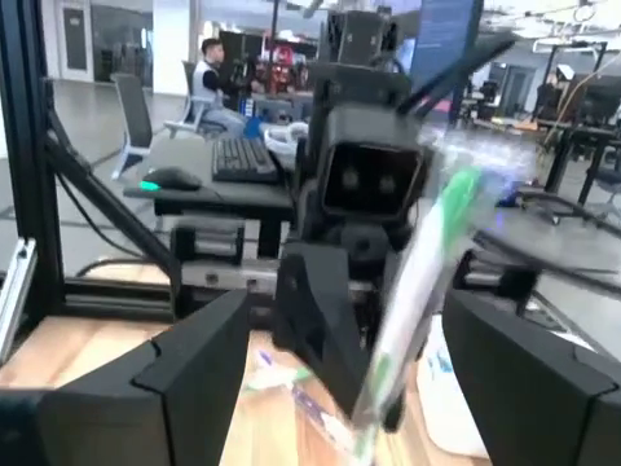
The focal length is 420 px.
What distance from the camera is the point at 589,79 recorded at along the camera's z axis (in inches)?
155.89

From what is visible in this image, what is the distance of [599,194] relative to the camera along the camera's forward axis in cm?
443.1

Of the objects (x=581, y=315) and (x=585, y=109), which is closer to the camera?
(x=581, y=315)

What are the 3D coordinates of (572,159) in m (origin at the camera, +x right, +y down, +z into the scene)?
(2.596, -0.724, 4.160)

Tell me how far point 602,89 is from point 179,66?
443.6 cm

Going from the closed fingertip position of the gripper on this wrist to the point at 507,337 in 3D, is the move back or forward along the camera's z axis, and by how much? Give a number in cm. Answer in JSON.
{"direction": "back", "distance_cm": 3.2}

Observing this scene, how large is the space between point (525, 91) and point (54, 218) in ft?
15.846

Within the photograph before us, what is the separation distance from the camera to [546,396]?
6.7 cm

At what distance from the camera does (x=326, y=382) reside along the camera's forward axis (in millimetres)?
170

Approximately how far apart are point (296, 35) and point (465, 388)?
15.707 feet

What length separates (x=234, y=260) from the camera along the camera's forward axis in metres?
0.214

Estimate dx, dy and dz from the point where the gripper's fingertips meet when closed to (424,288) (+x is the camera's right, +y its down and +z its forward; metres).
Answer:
(0.023, -0.003, 0.013)

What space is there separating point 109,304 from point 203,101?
365.5 centimetres

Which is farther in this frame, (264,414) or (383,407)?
(264,414)

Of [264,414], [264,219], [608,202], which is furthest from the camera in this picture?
[608,202]

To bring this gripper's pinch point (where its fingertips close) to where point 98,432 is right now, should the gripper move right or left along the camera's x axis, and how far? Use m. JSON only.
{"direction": "left", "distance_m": 0.032}

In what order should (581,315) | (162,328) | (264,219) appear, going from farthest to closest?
(581,315) > (264,219) > (162,328)

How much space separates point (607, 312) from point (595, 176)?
1.922 m

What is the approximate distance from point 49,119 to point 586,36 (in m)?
5.195

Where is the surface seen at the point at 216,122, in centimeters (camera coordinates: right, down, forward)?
(-79.3, -93.4, 354.8)

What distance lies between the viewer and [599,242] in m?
3.915

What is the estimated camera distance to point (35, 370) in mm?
451

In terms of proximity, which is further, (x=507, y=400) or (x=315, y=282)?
(x=315, y=282)

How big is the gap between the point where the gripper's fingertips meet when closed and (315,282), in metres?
0.076

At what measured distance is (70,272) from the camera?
63.0 cm

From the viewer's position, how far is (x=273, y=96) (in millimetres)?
3824

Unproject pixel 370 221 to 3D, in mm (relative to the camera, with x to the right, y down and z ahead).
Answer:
(32, -6, 227)
